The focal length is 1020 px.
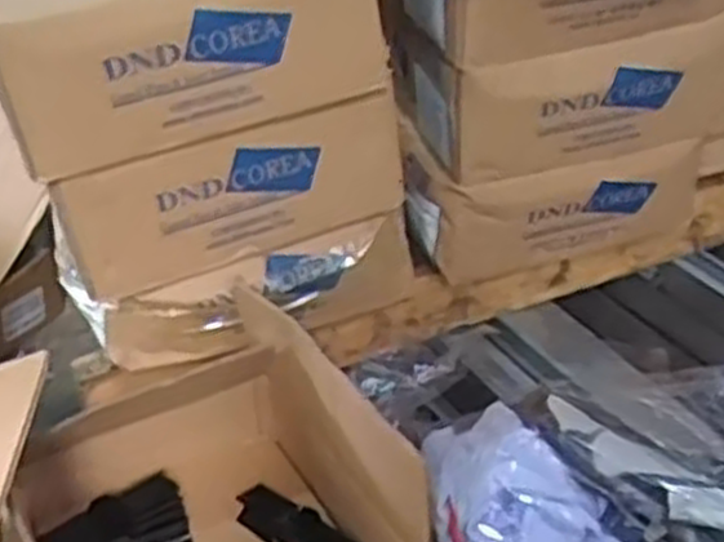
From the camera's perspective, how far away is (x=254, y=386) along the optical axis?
1.033m

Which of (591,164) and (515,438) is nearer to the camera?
(515,438)

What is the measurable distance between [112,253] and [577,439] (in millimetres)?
454

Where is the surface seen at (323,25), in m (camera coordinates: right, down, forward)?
(-0.031, -0.199, 0.829)

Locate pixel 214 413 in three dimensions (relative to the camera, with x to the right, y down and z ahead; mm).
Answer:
(-151, 146, 1035)

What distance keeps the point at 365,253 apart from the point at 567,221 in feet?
0.755

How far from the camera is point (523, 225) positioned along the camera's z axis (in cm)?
105.0

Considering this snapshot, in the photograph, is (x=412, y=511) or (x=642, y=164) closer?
(x=412, y=511)

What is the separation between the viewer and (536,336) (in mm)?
1135

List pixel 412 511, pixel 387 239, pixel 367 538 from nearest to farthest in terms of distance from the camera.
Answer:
1. pixel 412 511
2. pixel 367 538
3. pixel 387 239

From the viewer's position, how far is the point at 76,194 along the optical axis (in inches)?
33.01

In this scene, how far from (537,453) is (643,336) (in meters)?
0.316

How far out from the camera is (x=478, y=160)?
985 millimetres

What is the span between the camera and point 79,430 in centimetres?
96.9

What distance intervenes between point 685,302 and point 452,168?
39.2 centimetres

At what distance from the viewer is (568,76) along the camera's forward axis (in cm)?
101.2

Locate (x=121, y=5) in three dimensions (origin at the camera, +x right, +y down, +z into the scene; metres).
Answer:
(-0.175, -0.193, 0.744)

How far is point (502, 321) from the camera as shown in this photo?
1156 mm

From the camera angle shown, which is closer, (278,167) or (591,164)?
(278,167)

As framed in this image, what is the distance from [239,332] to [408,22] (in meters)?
0.342

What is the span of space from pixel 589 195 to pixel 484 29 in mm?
230

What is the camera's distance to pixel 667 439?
942 mm

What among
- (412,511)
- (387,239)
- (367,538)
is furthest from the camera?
(387,239)
